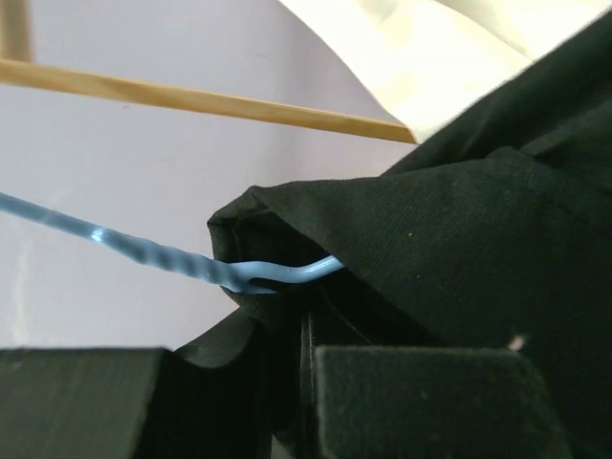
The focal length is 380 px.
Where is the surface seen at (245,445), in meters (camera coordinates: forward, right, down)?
(0.060, -0.010, 0.034)

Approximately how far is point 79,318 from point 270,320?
0.557 metres

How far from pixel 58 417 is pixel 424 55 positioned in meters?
0.417

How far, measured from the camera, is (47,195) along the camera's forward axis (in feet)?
1.556

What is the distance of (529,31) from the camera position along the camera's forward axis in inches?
14.16

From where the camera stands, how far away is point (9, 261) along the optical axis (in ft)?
1.576

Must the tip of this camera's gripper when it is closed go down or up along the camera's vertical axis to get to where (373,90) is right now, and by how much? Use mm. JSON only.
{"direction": "up", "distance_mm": 175}

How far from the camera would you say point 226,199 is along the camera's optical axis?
0.562 metres

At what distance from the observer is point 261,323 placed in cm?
9.3

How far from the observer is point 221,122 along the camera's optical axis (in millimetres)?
526

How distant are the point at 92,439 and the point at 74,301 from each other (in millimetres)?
596

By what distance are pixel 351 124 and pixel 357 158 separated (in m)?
0.256

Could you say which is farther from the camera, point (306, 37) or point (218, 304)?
point (218, 304)

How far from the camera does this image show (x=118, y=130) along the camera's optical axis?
0.482 metres

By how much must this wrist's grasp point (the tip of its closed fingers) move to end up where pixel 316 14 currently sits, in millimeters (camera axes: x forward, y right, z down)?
(274, 16, -269)

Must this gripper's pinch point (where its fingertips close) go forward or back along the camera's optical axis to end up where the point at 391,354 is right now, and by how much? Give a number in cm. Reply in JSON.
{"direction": "back", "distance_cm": 11.5}

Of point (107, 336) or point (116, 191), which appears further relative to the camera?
point (107, 336)

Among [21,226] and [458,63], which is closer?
[458,63]

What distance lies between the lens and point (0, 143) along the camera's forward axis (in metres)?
0.443

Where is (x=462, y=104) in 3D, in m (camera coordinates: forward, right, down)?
(0.374, 0.154, -0.131)

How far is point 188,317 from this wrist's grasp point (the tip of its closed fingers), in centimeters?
50.7

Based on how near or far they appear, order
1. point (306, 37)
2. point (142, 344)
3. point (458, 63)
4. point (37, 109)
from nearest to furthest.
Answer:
point (458, 63) → point (37, 109) → point (306, 37) → point (142, 344)

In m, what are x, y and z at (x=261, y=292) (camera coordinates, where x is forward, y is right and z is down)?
(0.105, -0.013, 0.016)

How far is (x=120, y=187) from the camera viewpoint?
503mm

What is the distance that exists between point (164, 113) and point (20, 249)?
25.7cm

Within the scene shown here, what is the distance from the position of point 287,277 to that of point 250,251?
0.014m

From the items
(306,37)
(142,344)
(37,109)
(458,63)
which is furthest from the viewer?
(142,344)
